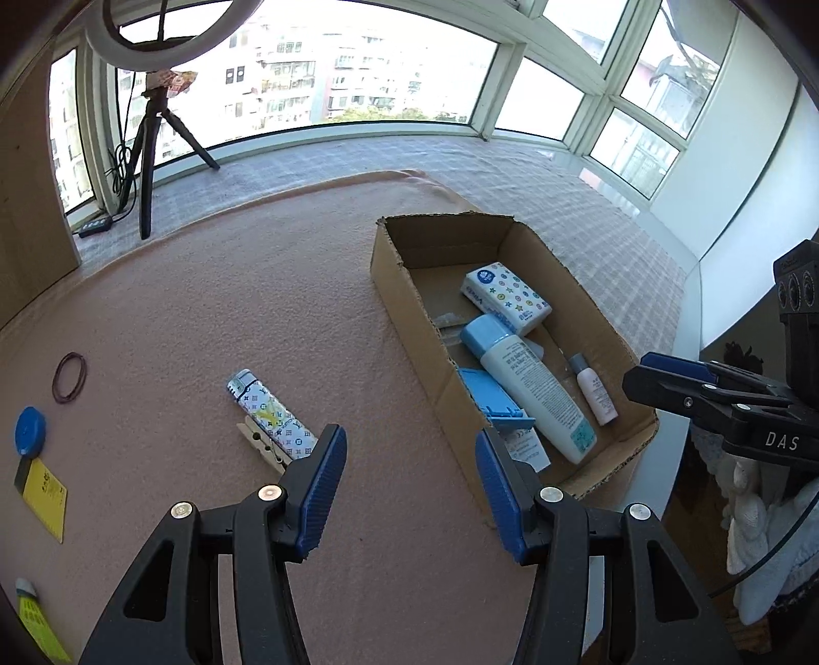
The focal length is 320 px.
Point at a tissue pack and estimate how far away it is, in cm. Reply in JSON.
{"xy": [507, 300], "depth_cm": 27.1}
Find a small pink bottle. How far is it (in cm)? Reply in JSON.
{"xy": [594, 392], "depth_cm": 25.1}
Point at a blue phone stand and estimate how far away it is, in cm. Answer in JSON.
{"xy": [492, 399], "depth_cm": 21.2}
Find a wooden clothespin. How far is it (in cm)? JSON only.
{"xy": [259, 443], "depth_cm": 18.1}
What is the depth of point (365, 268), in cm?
30.8
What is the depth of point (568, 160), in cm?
93.5
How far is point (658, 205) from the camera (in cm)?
93.9
